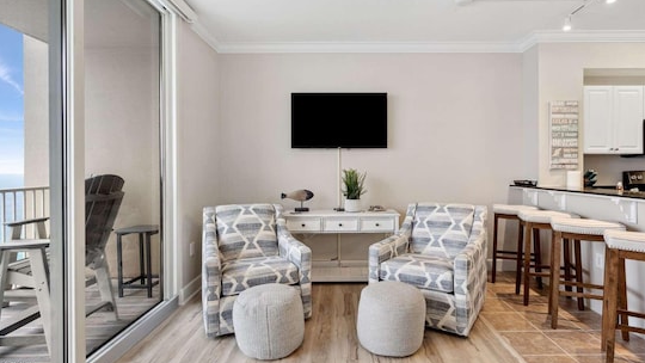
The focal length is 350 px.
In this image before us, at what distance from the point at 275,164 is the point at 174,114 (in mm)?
1273

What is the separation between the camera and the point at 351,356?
7.27ft

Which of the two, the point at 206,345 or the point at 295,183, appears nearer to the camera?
the point at 206,345

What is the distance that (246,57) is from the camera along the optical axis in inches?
156

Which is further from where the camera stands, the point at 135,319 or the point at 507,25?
the point at 507,25

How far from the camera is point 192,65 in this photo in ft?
10.8

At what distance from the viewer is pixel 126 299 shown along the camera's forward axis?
249 cm

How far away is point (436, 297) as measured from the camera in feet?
8.08

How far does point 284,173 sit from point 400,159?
52.4 inches

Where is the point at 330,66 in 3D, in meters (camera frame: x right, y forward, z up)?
(0.10, 3.90, 1.31)

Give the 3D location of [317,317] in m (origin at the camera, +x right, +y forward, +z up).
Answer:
(-0.04, 2.83, -1.09)

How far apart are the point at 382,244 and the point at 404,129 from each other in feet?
5.31

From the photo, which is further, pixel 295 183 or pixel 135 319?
pixel 295 183

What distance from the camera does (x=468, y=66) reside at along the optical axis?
3.81 m

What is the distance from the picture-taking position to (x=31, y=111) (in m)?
1.71

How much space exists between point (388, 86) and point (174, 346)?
10.4ft

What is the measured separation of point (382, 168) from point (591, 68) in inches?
94.9

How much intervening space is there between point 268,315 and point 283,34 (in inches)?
109

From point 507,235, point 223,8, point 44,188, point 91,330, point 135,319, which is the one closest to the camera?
point 44,188

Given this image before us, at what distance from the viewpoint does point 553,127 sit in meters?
3.45

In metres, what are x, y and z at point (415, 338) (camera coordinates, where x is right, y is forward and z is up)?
(0.59, 2.18, -0.99)

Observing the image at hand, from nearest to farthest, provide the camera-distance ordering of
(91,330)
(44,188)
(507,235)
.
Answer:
(44,188) < (91,330) < (507,235)

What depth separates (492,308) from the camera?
2.89 metres
